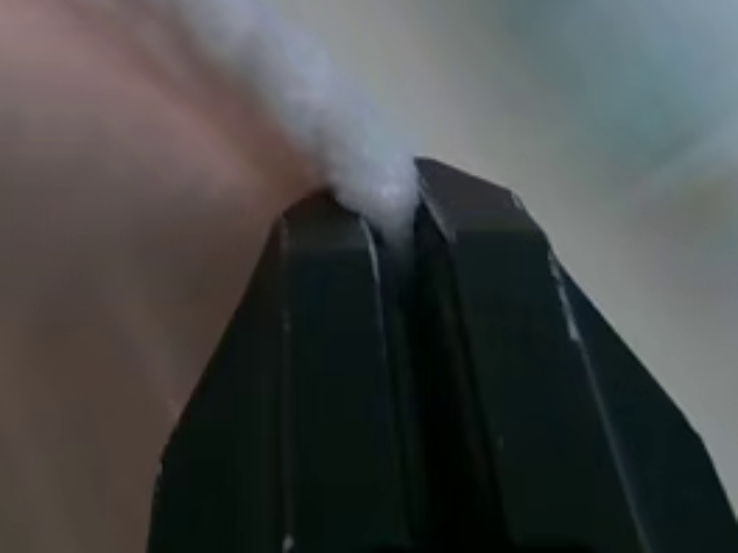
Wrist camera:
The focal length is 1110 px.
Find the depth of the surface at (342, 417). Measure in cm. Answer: 6.5
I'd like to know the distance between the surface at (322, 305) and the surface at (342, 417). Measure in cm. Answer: 0.9
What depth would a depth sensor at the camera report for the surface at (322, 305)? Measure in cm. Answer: 7.1
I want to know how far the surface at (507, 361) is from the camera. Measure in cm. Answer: 6.8
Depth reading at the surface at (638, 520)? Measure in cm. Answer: 6.4
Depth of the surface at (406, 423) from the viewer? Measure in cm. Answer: 7.0
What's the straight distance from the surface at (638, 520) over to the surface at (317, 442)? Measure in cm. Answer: 1.8
